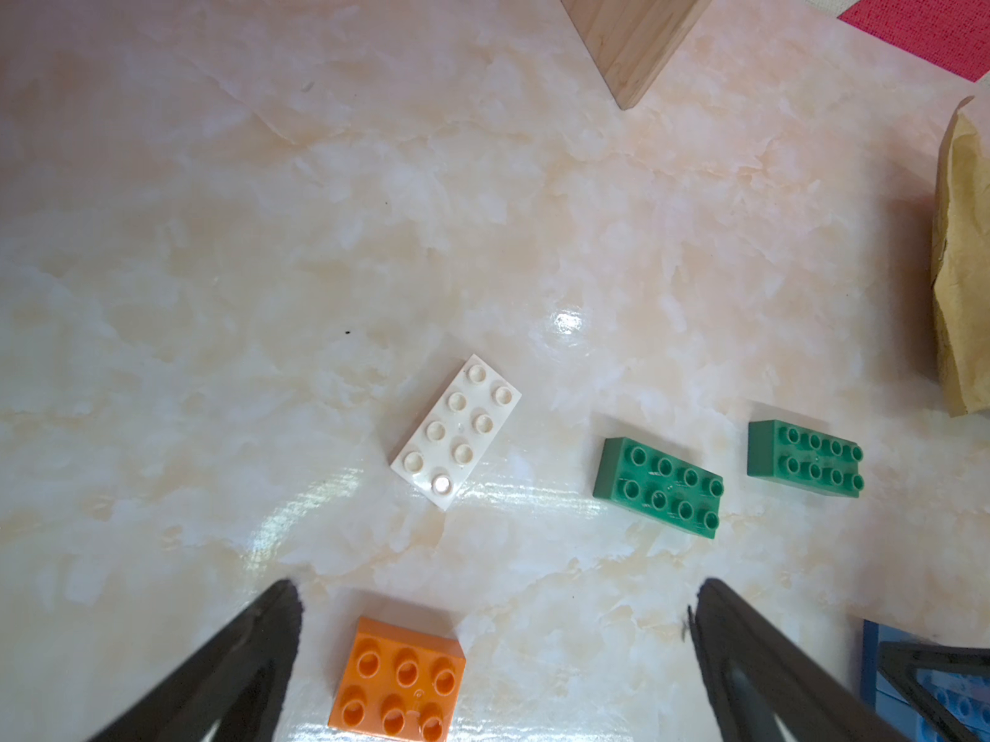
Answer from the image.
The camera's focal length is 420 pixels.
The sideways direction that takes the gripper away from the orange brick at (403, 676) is right.
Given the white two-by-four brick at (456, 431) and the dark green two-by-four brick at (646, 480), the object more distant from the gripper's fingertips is the dark green two-by-four brick.
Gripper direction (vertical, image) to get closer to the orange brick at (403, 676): down.
